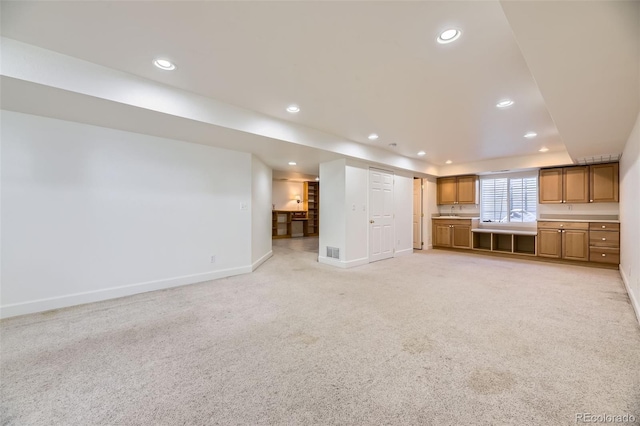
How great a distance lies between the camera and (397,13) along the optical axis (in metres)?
1.64

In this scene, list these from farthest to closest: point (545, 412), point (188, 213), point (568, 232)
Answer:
point (568, 232) > point (188, 213) > point (545, 412)

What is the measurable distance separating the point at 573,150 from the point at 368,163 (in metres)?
3.41

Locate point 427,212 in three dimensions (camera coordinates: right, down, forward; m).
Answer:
(3.21, -0.01, 7.30)

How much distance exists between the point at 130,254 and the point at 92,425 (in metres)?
2.51

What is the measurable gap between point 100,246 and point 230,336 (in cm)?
230

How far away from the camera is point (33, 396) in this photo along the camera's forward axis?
1530mm

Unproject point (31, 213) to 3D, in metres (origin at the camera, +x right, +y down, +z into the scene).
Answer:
(-3.25, 0.01, 2.75)

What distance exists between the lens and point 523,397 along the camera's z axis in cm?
150

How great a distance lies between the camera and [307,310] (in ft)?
9.21

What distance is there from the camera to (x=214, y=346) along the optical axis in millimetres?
2080

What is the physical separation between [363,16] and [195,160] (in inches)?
126

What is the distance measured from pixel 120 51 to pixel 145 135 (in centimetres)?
155

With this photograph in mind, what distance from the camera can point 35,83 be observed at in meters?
2.08

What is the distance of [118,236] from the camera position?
10.7 feet

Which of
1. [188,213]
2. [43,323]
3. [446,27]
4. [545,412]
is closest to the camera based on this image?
[545,412]

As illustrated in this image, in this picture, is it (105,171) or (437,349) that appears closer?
(437,349)

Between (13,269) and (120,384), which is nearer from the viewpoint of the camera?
(120,384)

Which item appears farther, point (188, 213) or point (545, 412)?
point (188, 213)

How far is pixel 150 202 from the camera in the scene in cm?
350

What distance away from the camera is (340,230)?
5012 millimetres

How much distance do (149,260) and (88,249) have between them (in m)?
0.67

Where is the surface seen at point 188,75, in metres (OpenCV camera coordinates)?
(-1.32, -1.38, 2.46)
